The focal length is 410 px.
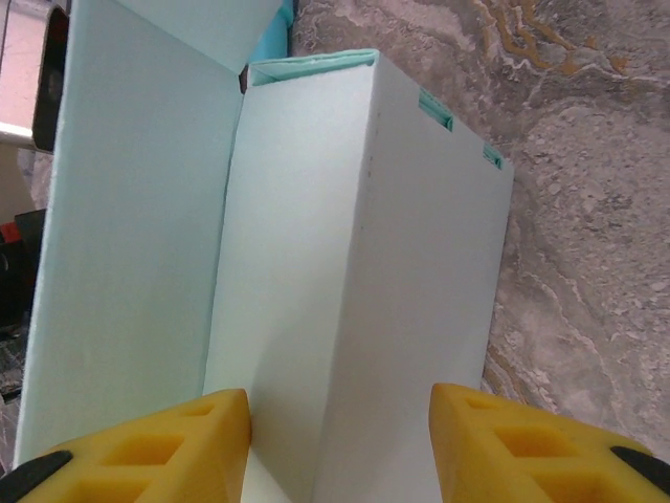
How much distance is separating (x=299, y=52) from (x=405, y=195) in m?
0.17

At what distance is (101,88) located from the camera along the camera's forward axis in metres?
0.08

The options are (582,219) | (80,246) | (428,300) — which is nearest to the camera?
(80,246)

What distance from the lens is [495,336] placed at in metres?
0.16

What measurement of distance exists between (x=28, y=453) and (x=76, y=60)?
74 mm

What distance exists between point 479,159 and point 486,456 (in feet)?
0.30

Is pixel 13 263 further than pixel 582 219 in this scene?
No

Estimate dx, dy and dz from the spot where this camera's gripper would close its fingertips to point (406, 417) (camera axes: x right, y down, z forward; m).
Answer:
(0.018, 0.010, 0.017)

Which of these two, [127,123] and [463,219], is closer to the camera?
[127,123]

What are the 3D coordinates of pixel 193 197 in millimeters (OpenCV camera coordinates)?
(-34, -13, 96)

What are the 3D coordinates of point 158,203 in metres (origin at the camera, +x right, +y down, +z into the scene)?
(-0.039, -0.011, 0.089)

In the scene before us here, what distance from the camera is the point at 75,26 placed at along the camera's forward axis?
7.4 cm

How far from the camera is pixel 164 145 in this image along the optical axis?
0.293ft

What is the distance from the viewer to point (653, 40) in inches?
5.33

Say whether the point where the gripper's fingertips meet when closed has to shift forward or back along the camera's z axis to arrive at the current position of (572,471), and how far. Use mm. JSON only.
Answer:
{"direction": "back", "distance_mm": 35}

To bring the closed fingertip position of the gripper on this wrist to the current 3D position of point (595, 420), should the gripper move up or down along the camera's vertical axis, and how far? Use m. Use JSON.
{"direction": "down", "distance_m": 0.022}

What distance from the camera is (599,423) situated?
13.7cm

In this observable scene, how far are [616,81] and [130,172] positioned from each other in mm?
157

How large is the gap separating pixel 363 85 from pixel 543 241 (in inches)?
4.09

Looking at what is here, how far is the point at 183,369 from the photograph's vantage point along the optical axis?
0.327ft

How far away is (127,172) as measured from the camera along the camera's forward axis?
8.4 centimetres

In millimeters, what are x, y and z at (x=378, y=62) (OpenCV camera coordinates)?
(8, -38, 82)

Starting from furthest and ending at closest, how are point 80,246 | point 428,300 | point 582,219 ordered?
1. point 582,219
2. point 428,300
3. point 80,246

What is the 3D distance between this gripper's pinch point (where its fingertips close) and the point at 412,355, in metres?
0.03

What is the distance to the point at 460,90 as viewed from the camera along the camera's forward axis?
175 mm

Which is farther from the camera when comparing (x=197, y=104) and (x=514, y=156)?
(x=514, y=156)

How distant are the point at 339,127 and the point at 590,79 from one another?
11.5cm
